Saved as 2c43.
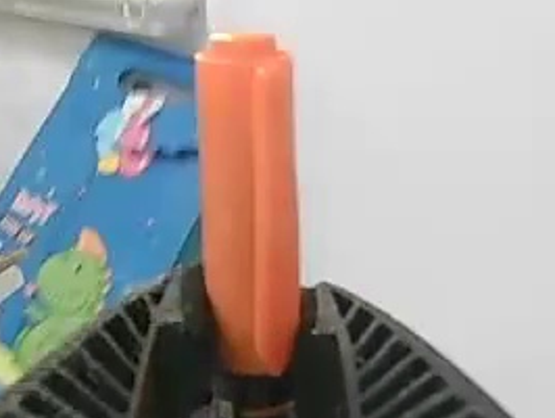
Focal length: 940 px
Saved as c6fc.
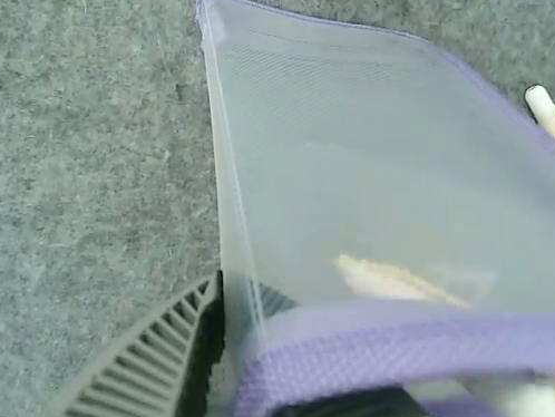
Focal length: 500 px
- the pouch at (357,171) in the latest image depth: 23.9 cm.
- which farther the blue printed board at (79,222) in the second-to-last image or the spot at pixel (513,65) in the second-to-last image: The blue printed board at (79,222) in the second-to-last image.
